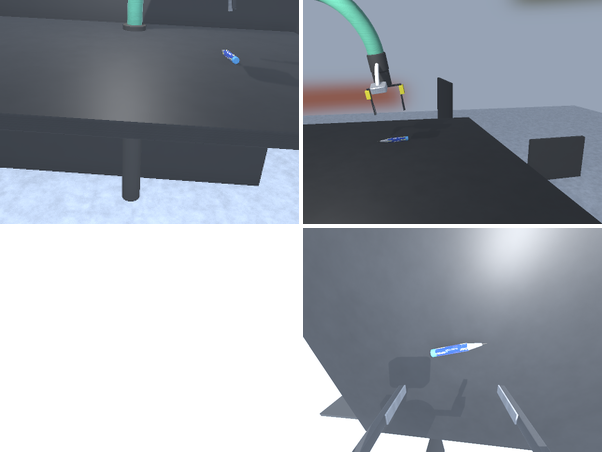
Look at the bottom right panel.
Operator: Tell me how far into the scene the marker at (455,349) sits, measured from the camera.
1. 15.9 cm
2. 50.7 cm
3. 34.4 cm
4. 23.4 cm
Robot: 4
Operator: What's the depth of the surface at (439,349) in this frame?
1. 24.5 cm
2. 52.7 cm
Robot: 1
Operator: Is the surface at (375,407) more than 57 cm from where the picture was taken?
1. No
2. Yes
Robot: 1
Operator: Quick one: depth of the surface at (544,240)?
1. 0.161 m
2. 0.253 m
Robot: 1
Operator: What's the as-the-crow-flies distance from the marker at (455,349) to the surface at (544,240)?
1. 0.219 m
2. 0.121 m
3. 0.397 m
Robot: 1
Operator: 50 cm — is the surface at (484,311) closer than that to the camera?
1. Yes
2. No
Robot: 1
